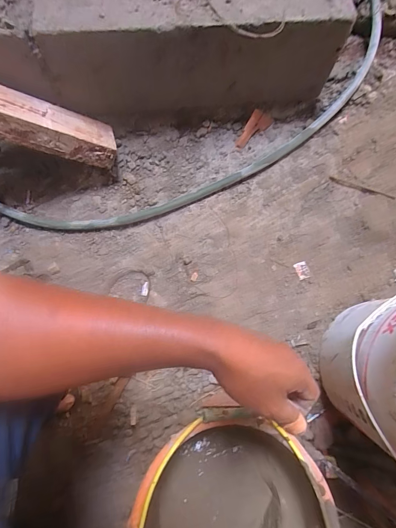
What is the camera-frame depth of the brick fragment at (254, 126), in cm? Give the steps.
Edges: (263, 110), (240, 149)
True size across the view ~ 11.0 cm
Size in the image = sqrt((263 - 240)**2 + (149 - 110)**2) = 45 px
Focal length ~ 310 px
Distance from the camera = focal length * true size / size in the image = 310 * 11.0 / 45 = 75.8 cm
